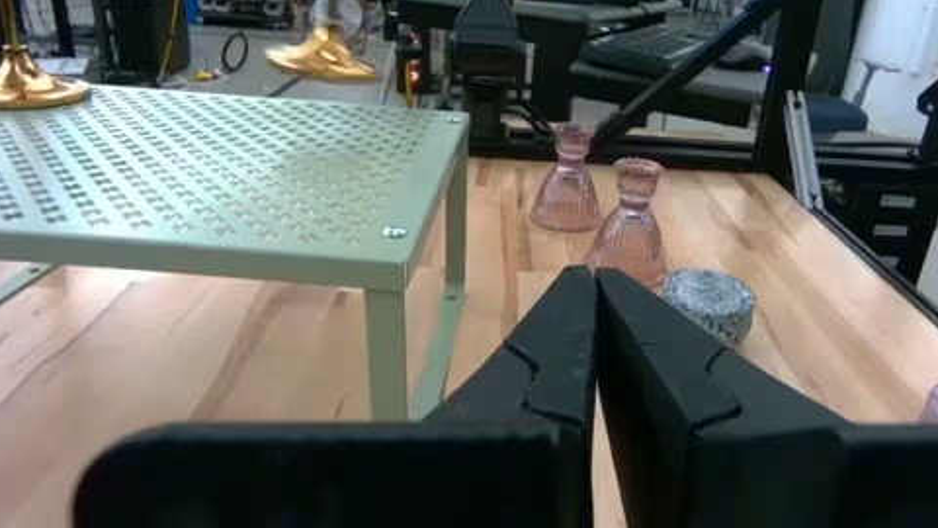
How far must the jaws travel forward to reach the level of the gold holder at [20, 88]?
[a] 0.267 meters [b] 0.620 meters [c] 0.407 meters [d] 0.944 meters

[a]

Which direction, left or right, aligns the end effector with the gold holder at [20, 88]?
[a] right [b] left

[b]

